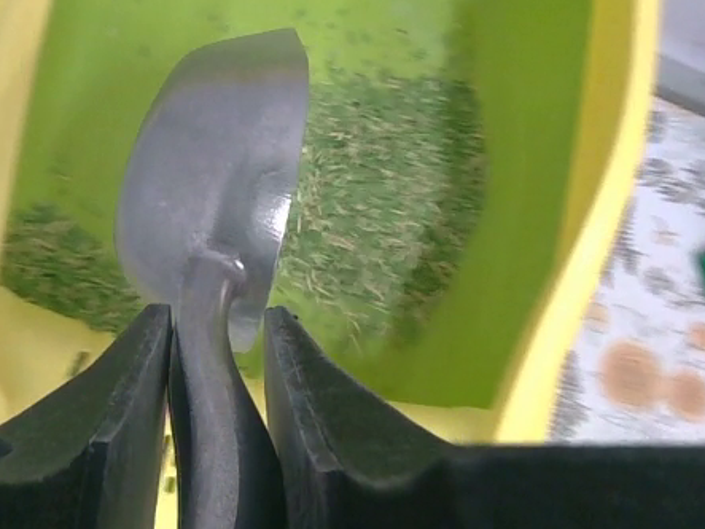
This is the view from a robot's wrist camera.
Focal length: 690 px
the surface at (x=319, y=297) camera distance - 37.6 centimetres
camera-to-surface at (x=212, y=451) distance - 10.8 centimetres
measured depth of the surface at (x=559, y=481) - 3.5 centimetres
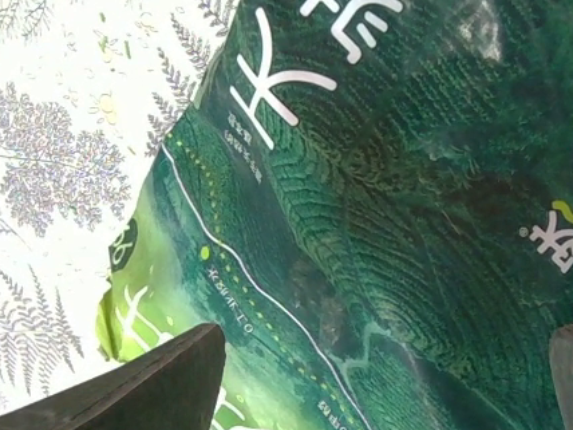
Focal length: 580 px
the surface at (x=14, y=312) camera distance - 42.6 centimetres
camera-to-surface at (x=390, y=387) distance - 16.8 centimetres
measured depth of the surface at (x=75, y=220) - 36.0 centimetres
